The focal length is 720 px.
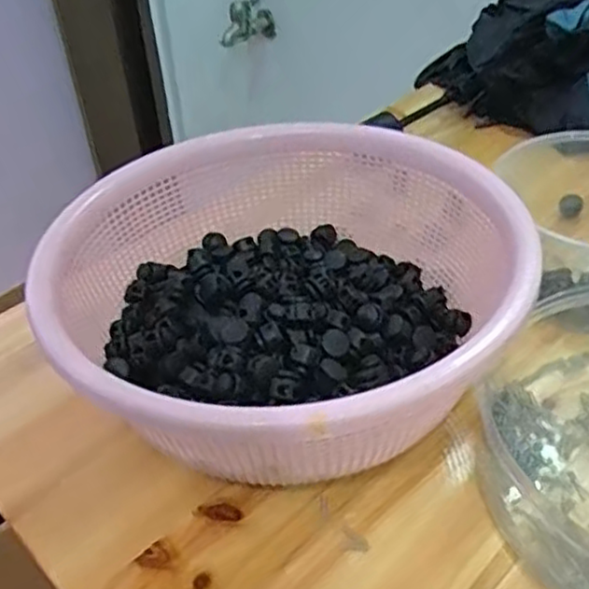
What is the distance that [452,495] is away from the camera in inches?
15.34

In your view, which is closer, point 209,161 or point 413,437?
point 413,437

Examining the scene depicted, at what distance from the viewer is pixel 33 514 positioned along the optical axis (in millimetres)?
403

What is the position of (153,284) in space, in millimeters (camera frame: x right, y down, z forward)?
(-95, -7, 484)

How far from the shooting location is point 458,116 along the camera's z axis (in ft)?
2.391

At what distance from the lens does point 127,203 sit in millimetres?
499

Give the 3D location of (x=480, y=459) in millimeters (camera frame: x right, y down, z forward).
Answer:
(104, 92, 402)

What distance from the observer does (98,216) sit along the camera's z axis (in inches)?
18.44

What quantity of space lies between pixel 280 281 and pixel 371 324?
7.2 centimetres

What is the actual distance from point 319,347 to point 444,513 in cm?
11.0

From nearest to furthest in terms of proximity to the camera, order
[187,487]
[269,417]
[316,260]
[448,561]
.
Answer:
[269,417] → [448,561] → [187,487] → [316,260]

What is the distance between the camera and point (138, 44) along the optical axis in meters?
1.883

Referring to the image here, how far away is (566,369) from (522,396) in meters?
0.041

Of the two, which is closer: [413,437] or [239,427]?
[239,427]

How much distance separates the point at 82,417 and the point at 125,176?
162 mm

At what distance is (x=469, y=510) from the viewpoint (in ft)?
1.249

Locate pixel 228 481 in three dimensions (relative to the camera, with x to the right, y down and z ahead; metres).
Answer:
(-0.037, 0.105, 0.405)

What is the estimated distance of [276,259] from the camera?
503 mm

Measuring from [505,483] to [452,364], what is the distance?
0.102 metres

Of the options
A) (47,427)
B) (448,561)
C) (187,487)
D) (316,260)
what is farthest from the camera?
(316,260)

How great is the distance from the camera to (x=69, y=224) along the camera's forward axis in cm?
44.8

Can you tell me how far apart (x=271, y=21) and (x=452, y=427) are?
3.045 ft

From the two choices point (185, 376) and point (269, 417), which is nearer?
point (269, 417)
